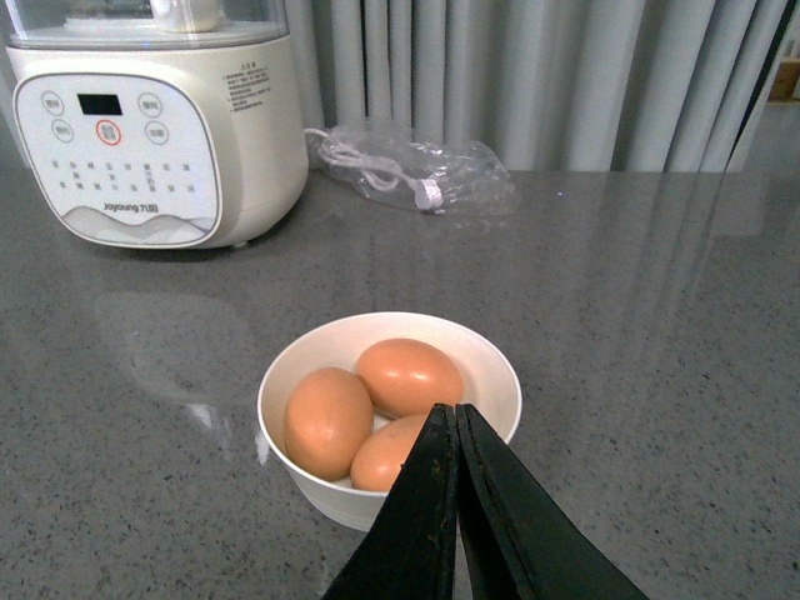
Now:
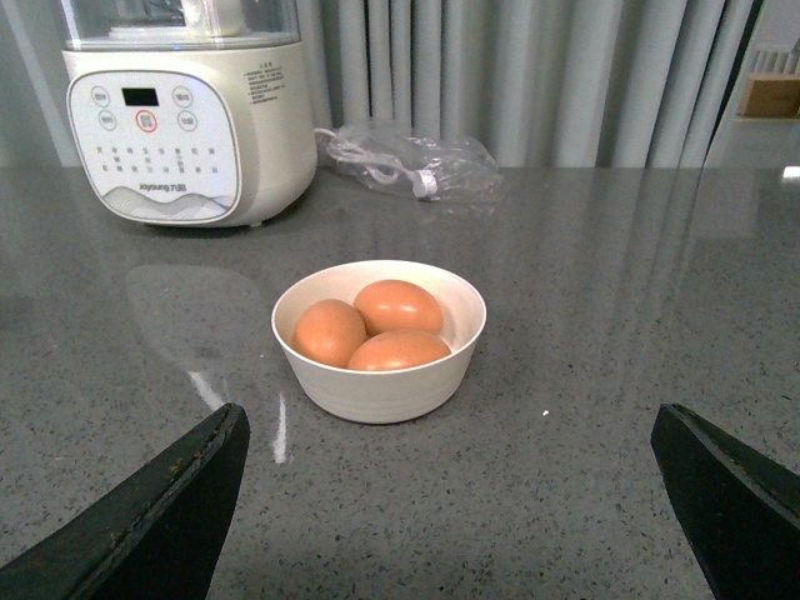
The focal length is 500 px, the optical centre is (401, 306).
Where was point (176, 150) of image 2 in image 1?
[146, 166]
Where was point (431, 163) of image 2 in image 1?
[437, 172]
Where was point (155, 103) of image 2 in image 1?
[118, 111]
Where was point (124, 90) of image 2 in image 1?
[80, 96]
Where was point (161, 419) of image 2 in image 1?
[122, 526]
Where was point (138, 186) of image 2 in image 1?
[102, 206]
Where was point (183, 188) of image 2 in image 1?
[154, 208]
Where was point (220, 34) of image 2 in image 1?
[194, 29]
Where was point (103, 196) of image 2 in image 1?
[62, 217]
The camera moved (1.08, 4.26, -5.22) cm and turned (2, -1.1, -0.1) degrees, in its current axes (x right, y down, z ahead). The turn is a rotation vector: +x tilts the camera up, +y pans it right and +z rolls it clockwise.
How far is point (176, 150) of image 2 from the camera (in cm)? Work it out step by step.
Match in image 1: (146, 166)
Lens distortion: small
Without the rotation = (146, 166) rotated by (-2, 1.1, 0.1) degrees = (160, 185)
Disparity in y = 185 - 150 = 35 px
Pixels from centre = 185 - 306 = -121 px
Depth = (focal length * move down - pixels from centre * move ahead) / disparity = (500 * 4.26 - (-121) * (-5.22)) / 35 = (2130 - 631.62) / 35 = 1498.38 / 35 = 42.8 cm
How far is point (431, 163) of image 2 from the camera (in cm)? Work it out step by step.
Match in image 1: (437, 172)
Lens distortion: small
Without the rotation = (437, 172) rotated by (-2, 1.1, 0.1) degrees = (447, 190)
Disparity in y = 190 - 163 = 27 px
Pixels from centre = 190 - 306 = -116 px
Depth = (focal length * move down - pixels from centre * move ahead) / disparity = (500 * 4.26 - (-116) * (-5.22)) / 27 = (2130 - 605.52) / 27 = 1524.48 / 27 = 56.5 cm
